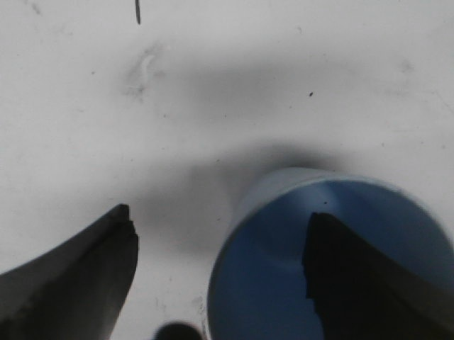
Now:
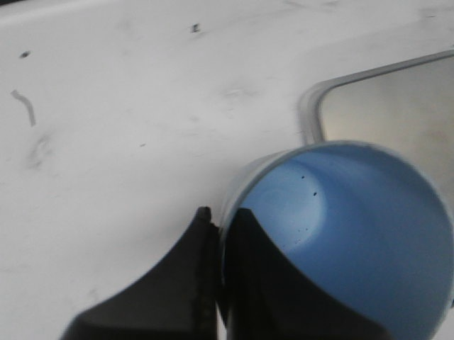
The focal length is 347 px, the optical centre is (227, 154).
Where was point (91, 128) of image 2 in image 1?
[235, 49]
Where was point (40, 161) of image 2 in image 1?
[146, 87]
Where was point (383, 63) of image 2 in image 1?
out of view
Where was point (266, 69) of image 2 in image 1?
out of view
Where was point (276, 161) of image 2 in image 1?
moved
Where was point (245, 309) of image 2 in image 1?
on the gripper
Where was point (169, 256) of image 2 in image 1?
on the gripper
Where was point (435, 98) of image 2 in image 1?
out of view
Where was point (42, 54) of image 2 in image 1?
out of view
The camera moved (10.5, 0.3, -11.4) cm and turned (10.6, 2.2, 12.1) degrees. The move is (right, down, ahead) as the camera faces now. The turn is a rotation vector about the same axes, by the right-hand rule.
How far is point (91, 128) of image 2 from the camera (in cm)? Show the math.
Same point in image 1: (235, 49)
Lens distortion: small
Corrected for the turn = (235, 49) rotated by (-10.6, -2.2, -12.1) degrees = (207, 118)
Parallax in x = 207 − 91 = 116 px
Pixels from centre = 207 − 227 = -20 px
Depth = (focal length × move right − pixels from centre × move ahead) ÷ parallax = (347 × 10.5 − (-20) × (-11.4)) ÷ 116 = (3643.5 − 228) ÷ 116 = 3415.5 ÷ 116 = 29.4 cm
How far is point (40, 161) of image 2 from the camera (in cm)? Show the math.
Same point in image 1: (146, 87)
Lens distortion: small
Corrected for the turn = (146, 87) rotated by (-10.6, -2.2, -12.1) degrees = (128, 171)
Parallax in x = 128 − 40 = 88 px
Pixels from centre = 128 − 227 = -99 px
Depth = (focal length × move right − pixels from centre × move ahead) ÷ parallax = (347 × 10.5 − (-99) × (-11.4)) ÷ 88 = (3643.5 − 1128.6) ÷ 88 = 2514.9 ÷ 88 = 28.6 cm
